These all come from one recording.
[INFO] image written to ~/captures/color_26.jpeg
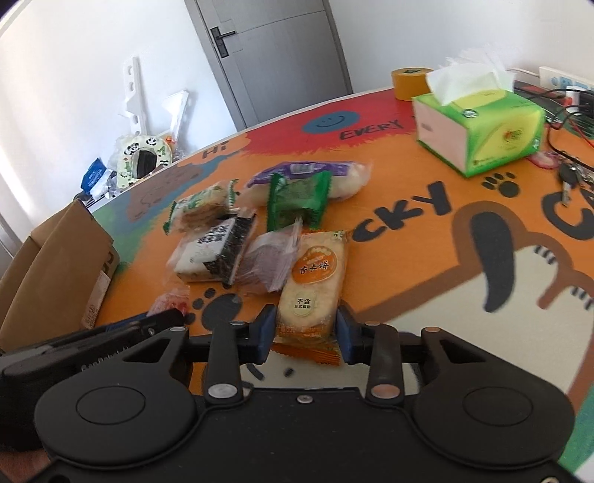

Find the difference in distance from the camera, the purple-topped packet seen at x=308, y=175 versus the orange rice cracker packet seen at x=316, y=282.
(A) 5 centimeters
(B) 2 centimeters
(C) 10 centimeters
C
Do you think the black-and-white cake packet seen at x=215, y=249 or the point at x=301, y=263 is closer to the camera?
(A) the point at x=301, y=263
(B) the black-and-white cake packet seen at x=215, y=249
A
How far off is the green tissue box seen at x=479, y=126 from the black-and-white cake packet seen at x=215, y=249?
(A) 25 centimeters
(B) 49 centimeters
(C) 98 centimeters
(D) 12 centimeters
A
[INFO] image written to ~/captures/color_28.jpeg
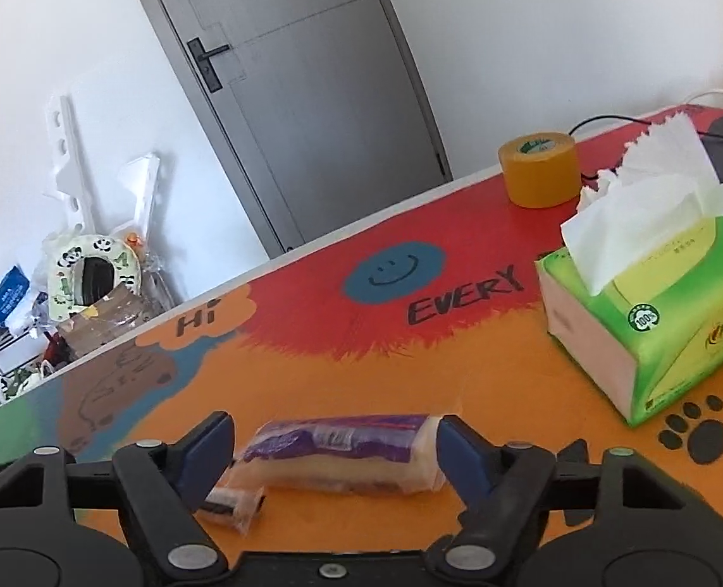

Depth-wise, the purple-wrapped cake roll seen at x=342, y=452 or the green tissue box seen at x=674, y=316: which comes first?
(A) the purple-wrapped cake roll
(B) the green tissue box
B
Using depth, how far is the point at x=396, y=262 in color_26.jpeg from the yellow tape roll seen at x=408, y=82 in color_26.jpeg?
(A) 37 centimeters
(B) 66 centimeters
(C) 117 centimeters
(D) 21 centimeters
A
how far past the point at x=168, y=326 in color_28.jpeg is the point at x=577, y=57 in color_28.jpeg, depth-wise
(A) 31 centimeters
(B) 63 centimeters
A
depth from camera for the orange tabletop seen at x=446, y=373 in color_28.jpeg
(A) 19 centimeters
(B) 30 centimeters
B
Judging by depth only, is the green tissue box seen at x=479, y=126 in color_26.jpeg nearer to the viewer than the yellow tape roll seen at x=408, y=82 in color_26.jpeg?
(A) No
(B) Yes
B
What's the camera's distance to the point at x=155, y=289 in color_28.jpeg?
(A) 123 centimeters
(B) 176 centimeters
B
